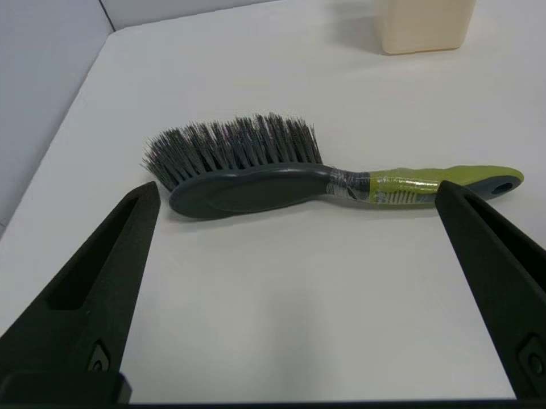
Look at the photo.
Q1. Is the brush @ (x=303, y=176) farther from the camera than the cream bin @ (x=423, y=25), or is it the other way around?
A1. That's the cream bin.

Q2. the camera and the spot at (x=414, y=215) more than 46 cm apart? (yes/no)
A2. No.

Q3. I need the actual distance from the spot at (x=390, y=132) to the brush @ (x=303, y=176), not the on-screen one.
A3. Best guess: 11.9 cm.

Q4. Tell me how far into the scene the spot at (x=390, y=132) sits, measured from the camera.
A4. The spot at (x=390, y=132) sits about 34.7 cm away.

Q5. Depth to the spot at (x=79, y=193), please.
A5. Somewhere near 36.4 cm.

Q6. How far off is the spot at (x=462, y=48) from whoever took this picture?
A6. Around 41.5 cm.

